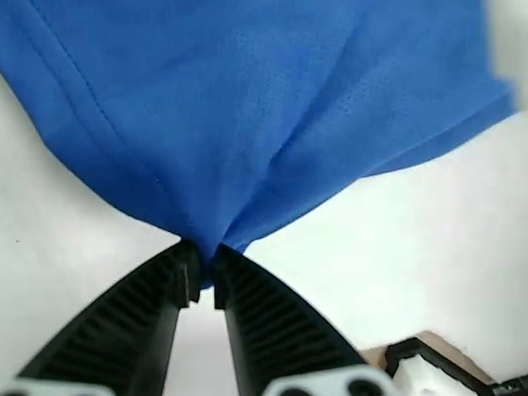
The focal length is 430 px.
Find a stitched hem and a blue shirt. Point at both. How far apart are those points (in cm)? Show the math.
Stitched hem: at (77, 89), depth ~ 14.4 cm
Blue shirt: at (254, 89), depth ~ 14.3 cm
Difference across the image ~ 5.9 cm
Depth difference = 14.4 - 14.3 = 0.1 cm
Distance = sqrt(difference across the image**2 + depth difference**2) = sqrt(5.9**2 + 0.1**2) = 5.9 cm
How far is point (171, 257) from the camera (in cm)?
12.1
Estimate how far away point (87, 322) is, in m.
0.09
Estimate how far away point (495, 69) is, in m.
0.15
